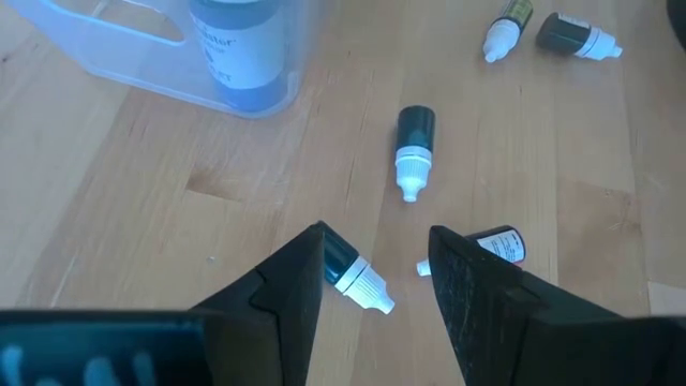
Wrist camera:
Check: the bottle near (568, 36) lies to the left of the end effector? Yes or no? no
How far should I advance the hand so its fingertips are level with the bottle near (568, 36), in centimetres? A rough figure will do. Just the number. 14
